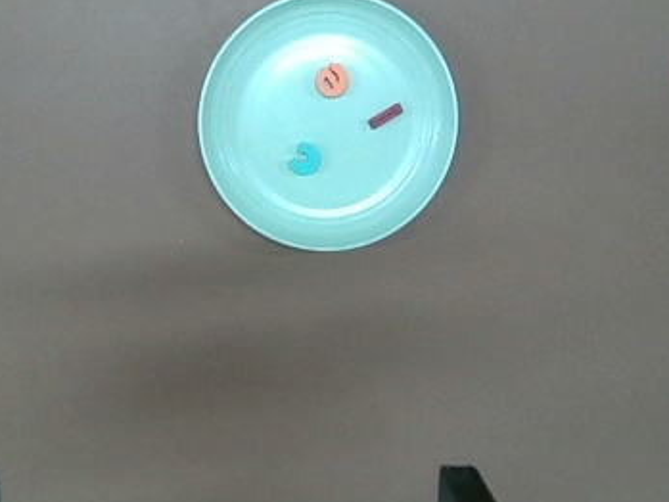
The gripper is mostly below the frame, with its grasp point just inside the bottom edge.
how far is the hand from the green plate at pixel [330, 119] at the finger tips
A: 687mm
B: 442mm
B
